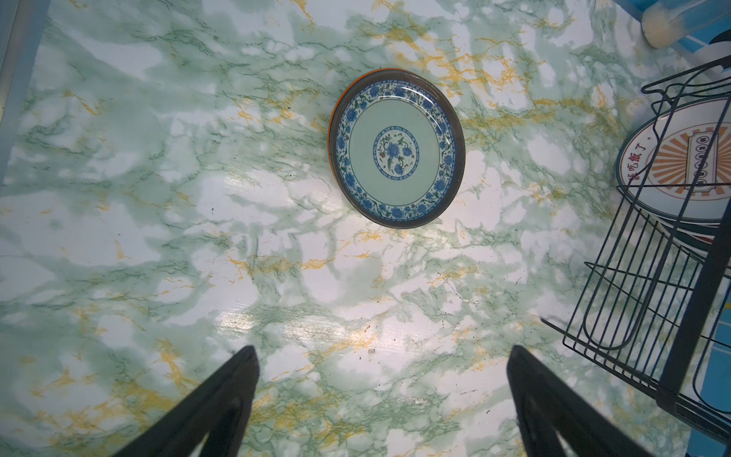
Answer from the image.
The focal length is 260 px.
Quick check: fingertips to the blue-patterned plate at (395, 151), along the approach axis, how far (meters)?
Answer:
0.213 m
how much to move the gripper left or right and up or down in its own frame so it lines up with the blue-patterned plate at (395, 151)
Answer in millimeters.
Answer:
Right 19 mm and up 21 mm
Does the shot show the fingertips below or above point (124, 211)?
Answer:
Below
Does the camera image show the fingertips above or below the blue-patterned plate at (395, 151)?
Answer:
Below
